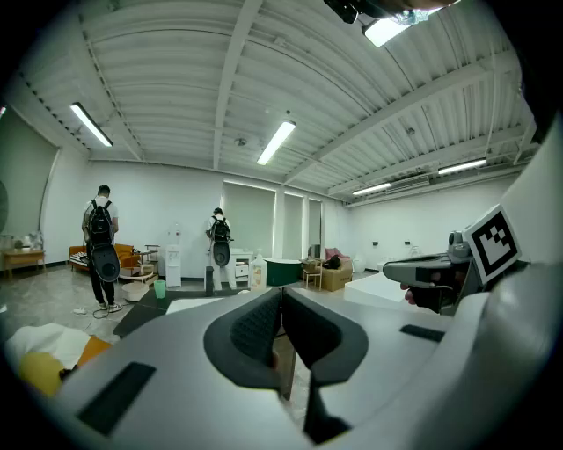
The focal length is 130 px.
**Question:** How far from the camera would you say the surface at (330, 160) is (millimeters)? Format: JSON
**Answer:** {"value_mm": 2948}

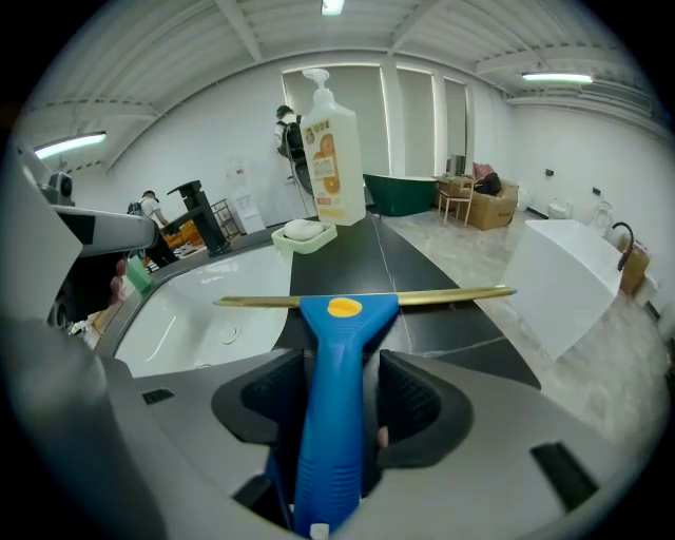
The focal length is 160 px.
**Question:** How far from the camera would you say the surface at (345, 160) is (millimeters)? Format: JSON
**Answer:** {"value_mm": 233}

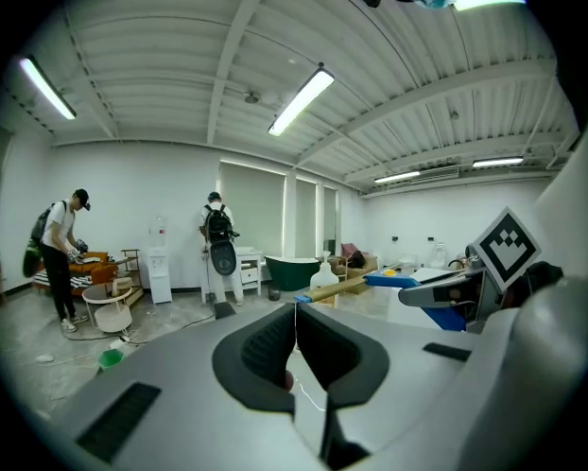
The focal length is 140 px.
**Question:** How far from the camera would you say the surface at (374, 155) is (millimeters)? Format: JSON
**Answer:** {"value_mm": 2912}

